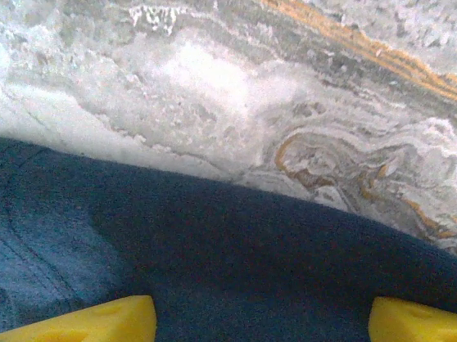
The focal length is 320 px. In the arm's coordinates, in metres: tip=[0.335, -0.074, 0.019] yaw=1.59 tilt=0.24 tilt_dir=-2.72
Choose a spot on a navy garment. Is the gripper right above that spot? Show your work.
Navy garment: pixel (263, 282)
Where the gripper would land: (264, 309)
Error right in the image ≈ -0.001 m
Error up in the image ≈ 0.009 m
Image right, in the arm's axes = (cos(yaw), sin(yaw)) = (cos(1.59), sin(1.59)) = (-0.019, 1.000)
Image up, in the arm's axes = (-sin(yaw), cos(yaw)) = (-1.000, -0.019)
Move = error right × image right + error up × image up = -0.001 × (-0.019, 1.000) + 0.009 × (-1.000, -0.019) = (-0.009, -0.001) m
Target = tip + move = (0.335, -0.074) + (-0.009, -0.001) = (0.326, -0.075) m
Distance to move = √((-0.009)² + (-0.001)²) = 0.009 m
Lined up (within 0.02 m)? 0.009 < 0.02, so yes
